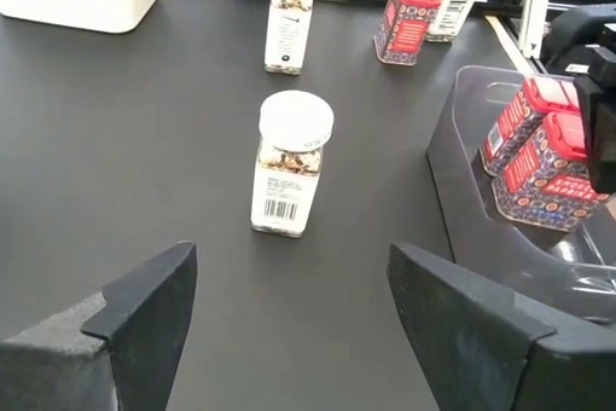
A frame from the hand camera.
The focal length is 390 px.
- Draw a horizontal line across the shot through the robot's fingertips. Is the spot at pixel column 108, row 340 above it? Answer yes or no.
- no
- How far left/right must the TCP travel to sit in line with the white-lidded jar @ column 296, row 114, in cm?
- 1.5 cm right
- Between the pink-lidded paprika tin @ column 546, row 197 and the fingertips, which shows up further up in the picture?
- the pink-lidded paprika tin @ column 546, row 197
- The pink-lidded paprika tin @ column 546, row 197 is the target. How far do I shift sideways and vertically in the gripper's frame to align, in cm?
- 21.9 cm right and 4.9 cm down
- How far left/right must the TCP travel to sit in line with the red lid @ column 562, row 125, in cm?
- 21.6 cm right
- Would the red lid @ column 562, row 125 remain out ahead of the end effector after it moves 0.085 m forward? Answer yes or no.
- yes
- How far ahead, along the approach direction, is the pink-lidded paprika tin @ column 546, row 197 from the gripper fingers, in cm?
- 19.3 cm
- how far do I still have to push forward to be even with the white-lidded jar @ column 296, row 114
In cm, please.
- 14.9 cm
